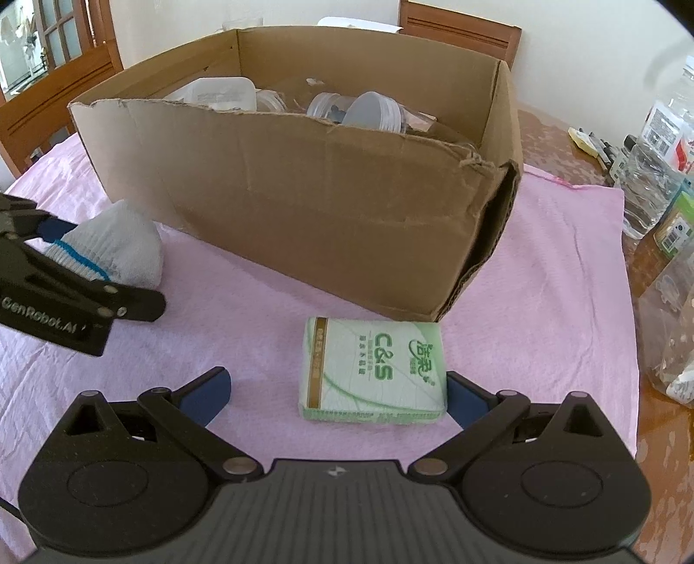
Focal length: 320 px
Between the spot at (588, 350) and the spot at (511, 395), the nearer to the camera turns out to be the spot at (511, 395).
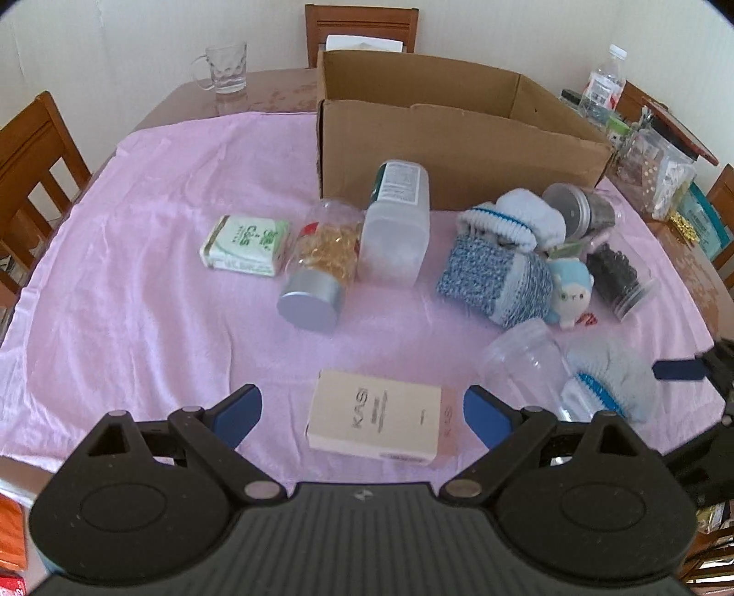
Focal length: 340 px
Between the spot at (163, 258) and the spot at (216, 183), the nearer to the camera turns out to be the spot at (163, 258).
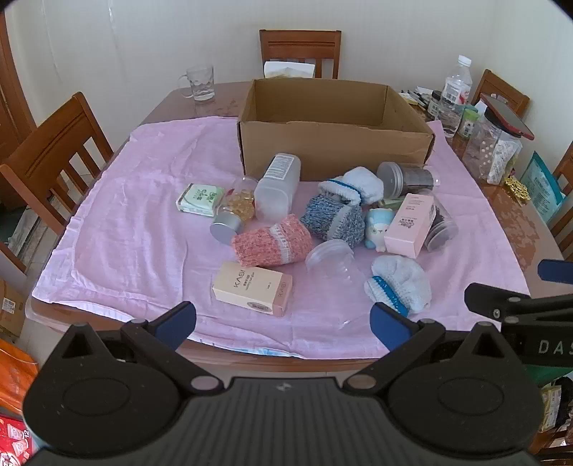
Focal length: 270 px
Between the spot at (323, 51) and the spot at (169, 196), the nearer to the camera turns out to be the spot at (169, 196).
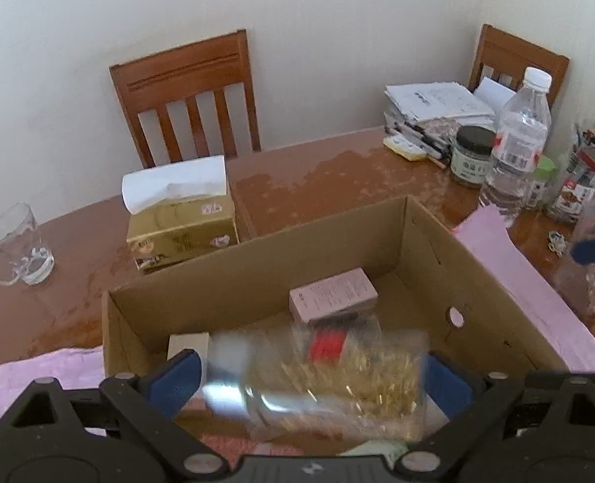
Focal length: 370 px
Between the spot at (213, 295) and the spot at (515, 45), the nearer to the camera turns out to be the spot at (213, 295).
